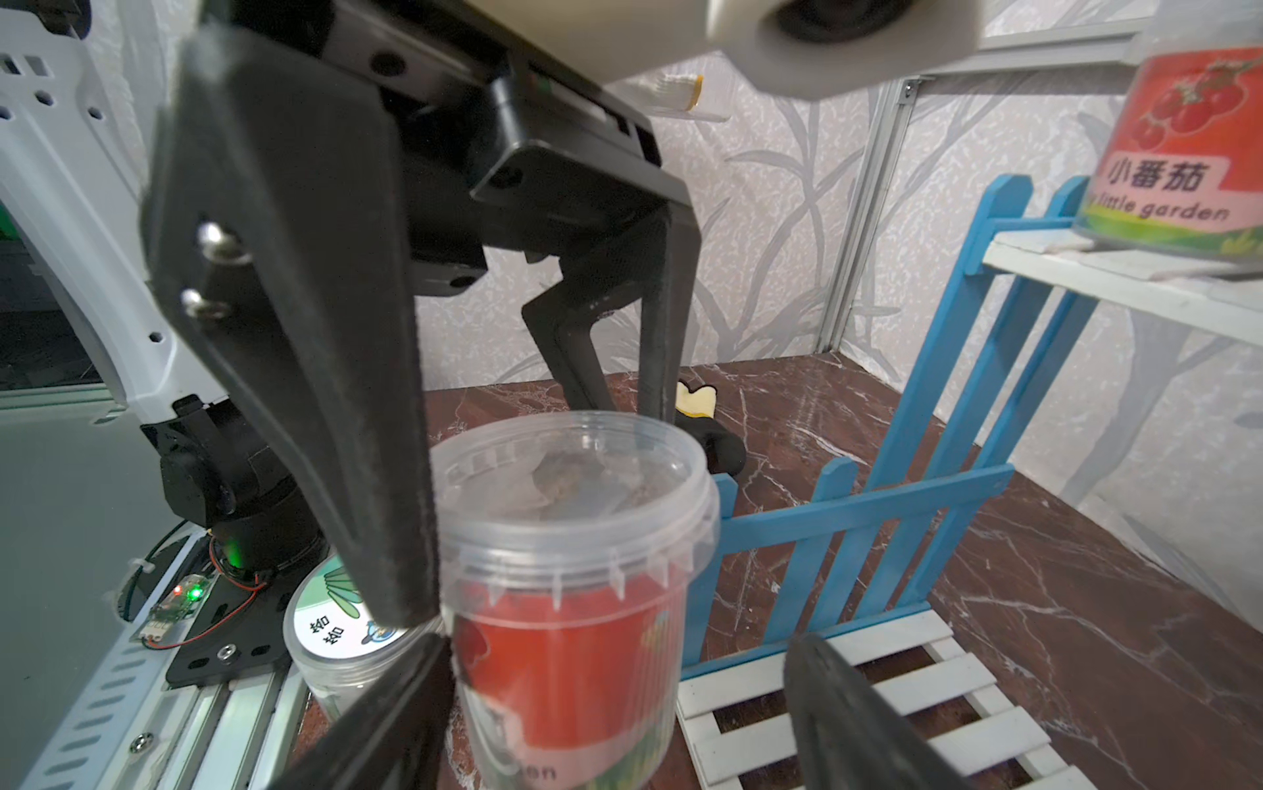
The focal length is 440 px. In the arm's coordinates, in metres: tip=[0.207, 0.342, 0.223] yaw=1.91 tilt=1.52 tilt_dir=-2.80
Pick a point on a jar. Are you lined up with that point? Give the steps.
Jar: at (573, 616)
Going straight down, the gripper lands at: (620, 651)
Error right in the image ≈ -0.009 m
Error up in the image ≈ -0.010 m (measured in the arm's xy plane; from this camera angle, the point appears above the landing spot)
Image right, in the arm's axes = (cos(yaw), sin(yaw)) = (cos(1.91), sin(1.91)) = (-0.333, 0.943)
Image up, in the arm's axes = (-sin(yaw), cos(yaw)) = (-0.943, -0.333)
Move = error right × image right + error up × image up = -0.009 × (-0.333, 0.943) + (-0.010) × (-0.943, -0.333) = (0.012, -0.005) m
Target = tip + move = (0.207, 0.342) + (0.012, -0.005) = (0.219, 0.337) m
Distance to move = √(0.012² + (-0.005)²) = 0.013 m
Lined up (within 0.02 m)? 0.013 < 0.02, so yes
